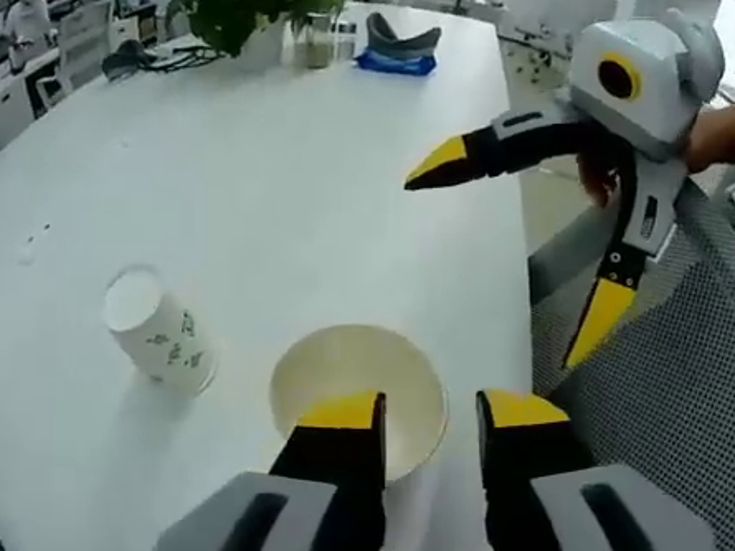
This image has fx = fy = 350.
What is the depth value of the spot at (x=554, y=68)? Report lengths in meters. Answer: 3.372 m.
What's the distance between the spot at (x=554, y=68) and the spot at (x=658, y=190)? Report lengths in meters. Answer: 4.643 m.
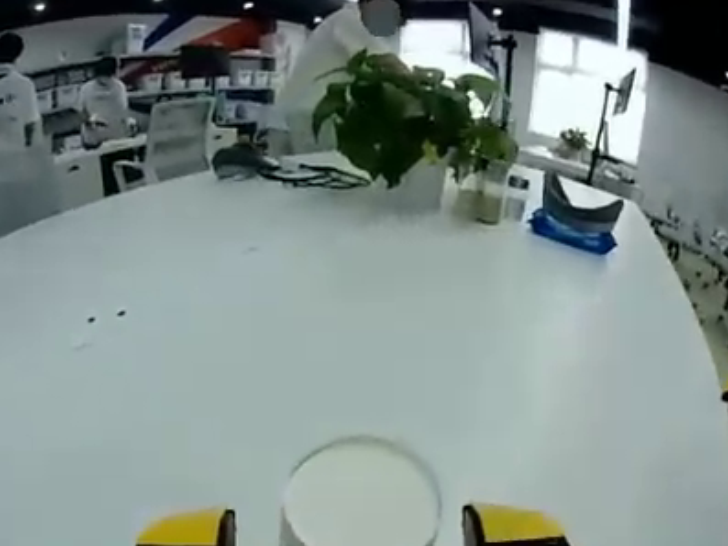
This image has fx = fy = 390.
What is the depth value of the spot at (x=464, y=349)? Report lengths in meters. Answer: 0.335 m.
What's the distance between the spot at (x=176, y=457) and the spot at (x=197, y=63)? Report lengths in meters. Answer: 4.164 m.
